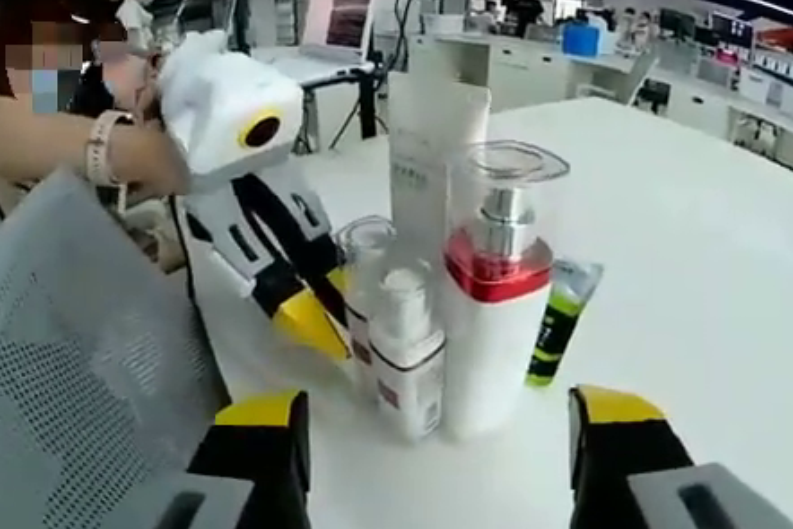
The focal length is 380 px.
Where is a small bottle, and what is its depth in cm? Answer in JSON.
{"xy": [406, 339], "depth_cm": 15.3}
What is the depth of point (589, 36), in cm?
250.9
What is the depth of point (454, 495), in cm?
16.5
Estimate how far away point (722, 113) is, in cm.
169.6
